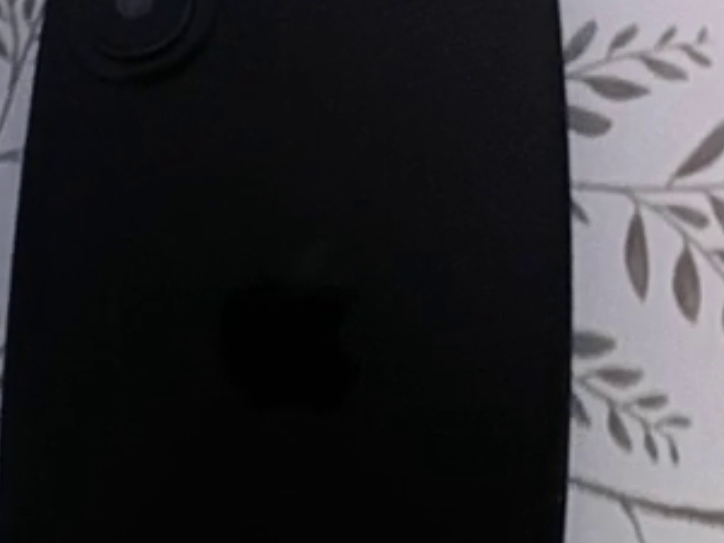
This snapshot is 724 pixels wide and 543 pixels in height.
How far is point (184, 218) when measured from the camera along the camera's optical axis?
0.100 m

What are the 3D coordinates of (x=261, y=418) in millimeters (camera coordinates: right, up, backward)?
(-12, -18, -98)

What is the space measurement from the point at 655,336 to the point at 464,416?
35 mm

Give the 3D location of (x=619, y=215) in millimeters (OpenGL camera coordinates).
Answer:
(37, 8, -116)

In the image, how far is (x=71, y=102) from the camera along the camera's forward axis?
0.331 ft

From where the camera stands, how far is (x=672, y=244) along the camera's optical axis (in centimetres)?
11.6

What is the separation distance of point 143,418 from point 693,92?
0.092m

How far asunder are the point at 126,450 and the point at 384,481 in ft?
0.104

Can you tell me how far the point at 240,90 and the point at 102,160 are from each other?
2.0 centimetres

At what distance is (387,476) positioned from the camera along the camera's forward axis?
3.88 inches

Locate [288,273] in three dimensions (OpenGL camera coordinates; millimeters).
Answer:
(-9, 0, -100)

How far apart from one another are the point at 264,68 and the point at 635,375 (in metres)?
0.067

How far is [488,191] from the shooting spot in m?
0.102

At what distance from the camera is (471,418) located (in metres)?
0.100

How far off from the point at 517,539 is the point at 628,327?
0.035 meters

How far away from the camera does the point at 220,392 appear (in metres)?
0.098

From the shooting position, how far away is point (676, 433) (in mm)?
115

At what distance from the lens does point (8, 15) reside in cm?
11.0
